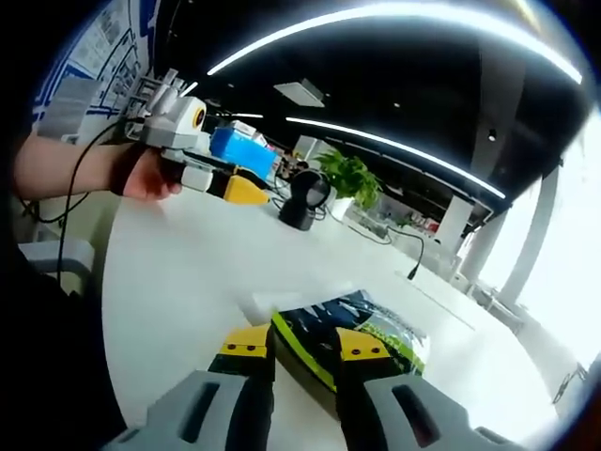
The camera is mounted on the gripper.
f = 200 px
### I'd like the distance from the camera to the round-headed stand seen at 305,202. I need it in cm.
Approx. 43.4 cm

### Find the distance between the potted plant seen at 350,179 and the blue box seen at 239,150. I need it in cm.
Approx. 49.8 cm

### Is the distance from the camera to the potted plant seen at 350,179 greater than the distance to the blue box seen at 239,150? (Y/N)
Y

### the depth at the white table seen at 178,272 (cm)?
Approx. 13.9 cm

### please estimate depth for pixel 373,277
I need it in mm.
Approx. 380 mm

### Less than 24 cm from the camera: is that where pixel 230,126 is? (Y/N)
N

